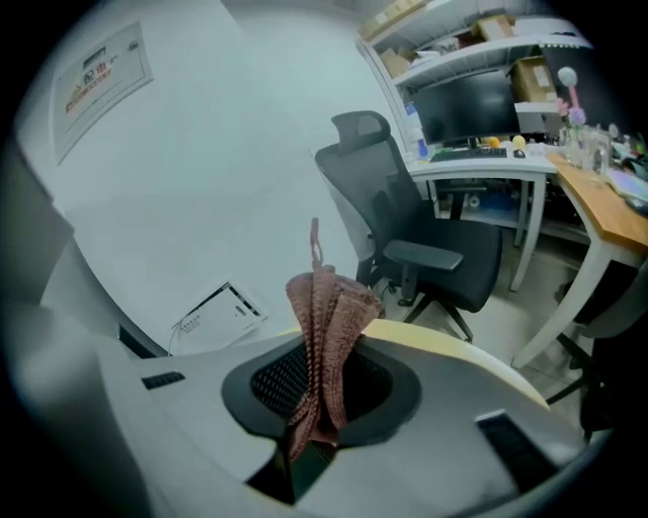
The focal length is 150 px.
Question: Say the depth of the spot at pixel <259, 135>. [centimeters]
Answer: The spot at pixel <259, 135> sits about 40.5 cm away.

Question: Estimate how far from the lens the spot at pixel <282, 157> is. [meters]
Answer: Depth: 0.465 m.

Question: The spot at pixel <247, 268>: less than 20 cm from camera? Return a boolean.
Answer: False

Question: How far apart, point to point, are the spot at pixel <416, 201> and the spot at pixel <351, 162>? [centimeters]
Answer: ~43.6 cm

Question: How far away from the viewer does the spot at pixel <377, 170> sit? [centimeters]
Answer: Approximately 63.9 cm.

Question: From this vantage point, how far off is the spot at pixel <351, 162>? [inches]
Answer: The spot at pixel <351, 162> sits about 23.1 in away.

